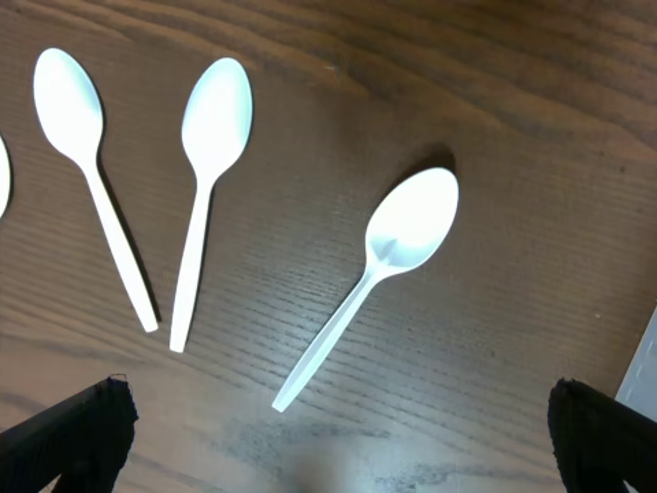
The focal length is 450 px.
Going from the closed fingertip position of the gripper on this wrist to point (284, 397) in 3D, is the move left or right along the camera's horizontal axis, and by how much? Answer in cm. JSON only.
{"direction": "left", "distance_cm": 2.7}

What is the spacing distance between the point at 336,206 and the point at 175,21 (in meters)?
0.13

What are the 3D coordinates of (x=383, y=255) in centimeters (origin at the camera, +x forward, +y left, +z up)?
(23.5, -2.9, -0.5)

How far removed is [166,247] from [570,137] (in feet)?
0.74

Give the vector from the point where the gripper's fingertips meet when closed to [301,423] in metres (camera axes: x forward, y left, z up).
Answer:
(0.171, 0.017, -0.072)

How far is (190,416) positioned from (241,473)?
47 mm

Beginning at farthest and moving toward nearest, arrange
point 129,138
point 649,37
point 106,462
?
point 129,138 → point 649,37 → point 106,462

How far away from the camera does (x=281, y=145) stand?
0.793ft

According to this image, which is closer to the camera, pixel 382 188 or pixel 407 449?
pixel 382 188

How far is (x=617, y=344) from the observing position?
0.773 ft

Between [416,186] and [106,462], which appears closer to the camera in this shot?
[106,462]

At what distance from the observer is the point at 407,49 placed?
22.6 cm

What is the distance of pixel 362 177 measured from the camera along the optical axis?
0.784 feet

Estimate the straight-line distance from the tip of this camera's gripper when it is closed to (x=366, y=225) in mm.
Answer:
156

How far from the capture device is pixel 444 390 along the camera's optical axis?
0.25 m

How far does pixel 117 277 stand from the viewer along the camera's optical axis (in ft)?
0.87

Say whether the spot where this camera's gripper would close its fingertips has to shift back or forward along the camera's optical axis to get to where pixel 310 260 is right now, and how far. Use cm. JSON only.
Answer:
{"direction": "forward", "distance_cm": 15.5}

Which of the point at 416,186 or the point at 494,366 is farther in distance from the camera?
the point at 494,366

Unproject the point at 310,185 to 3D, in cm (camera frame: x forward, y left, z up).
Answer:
(24.3, 1.0, 3.3)

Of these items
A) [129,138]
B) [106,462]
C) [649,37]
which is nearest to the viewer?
[106,462]

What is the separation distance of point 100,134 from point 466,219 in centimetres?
20.9

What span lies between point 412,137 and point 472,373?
0.14m

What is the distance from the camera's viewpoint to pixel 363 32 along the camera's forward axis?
22.8 cm

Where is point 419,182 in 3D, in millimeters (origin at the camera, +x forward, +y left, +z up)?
(222, -46, 32)

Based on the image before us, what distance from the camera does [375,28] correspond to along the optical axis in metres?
0.23

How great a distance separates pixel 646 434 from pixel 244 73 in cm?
23.0

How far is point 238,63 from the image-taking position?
9.35 inches
